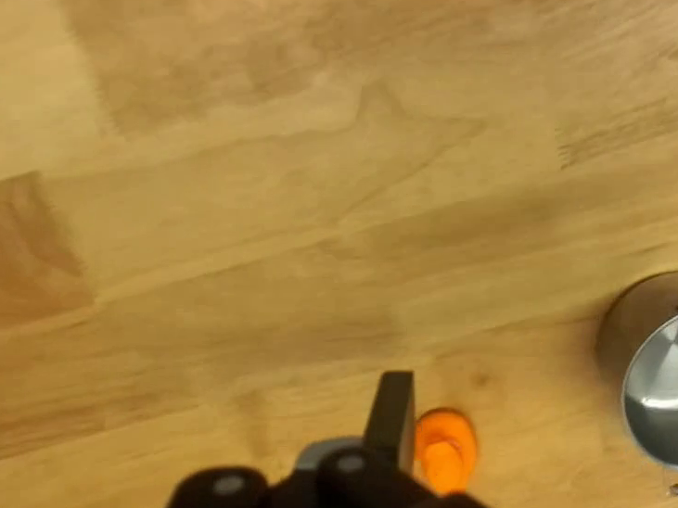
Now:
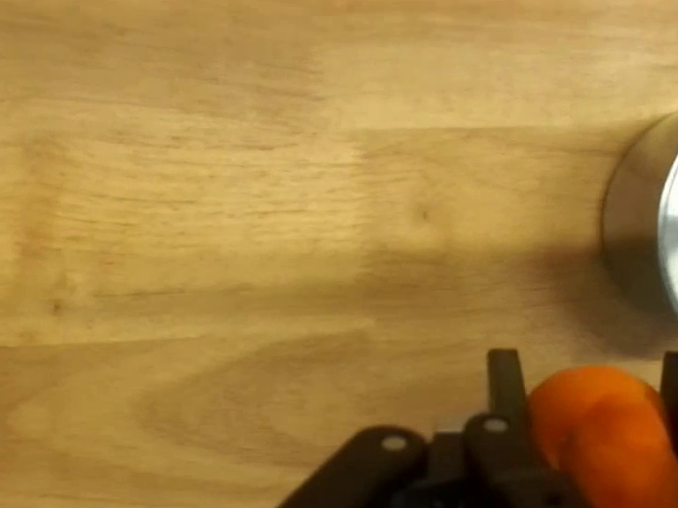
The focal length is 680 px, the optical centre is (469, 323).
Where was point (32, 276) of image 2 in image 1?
[264, 466]
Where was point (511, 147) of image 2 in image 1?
[528, 330]
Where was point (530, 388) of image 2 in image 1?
[574, 464]
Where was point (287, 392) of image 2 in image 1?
hidden
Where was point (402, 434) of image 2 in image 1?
on the gripper
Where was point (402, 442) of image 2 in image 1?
on the gripper
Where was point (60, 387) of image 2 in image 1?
out of view
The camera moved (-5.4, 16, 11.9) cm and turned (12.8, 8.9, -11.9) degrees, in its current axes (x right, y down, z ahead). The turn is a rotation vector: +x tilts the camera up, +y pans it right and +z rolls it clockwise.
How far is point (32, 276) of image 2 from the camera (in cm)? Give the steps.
Same point in image 1: (264, 466)
Lens distortion: small
With the camera's turn undone = (264, 466) rotated by (-12.8, -8.9, 11.9) degrees = (76, 585)
Parallax in y = 585 - 276 = 309 px
Pixels from centre = 585 - 323 = 262 px
Depth = (focal length · move down - pixels from centre · move ahead) / parallax = (680 · 16 - 262 · 11.9) / 309 = (10880 - 3117.8) / 309 = 7762.2 / 309 = 25.1 cm
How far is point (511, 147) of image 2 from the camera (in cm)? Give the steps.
Same point in image 1: (528, 330)
Lens distortion: small
With the camera's turn undone = (528, 330) rotated by (-12.8, -8.9, 11.9) degrees = (404, 485)
Parallax in y = 485 - 147 = 338 px
Pixels from centre = 485 - 323 = 162 px
Depth = (focal length · move down - pixels from centre · move ahead) / parallax = (680 · 16 - 162 · 11.9) / 338 = (10880 - 1927.8) / 338 = 8952.2 / 338 = 26.5 cm
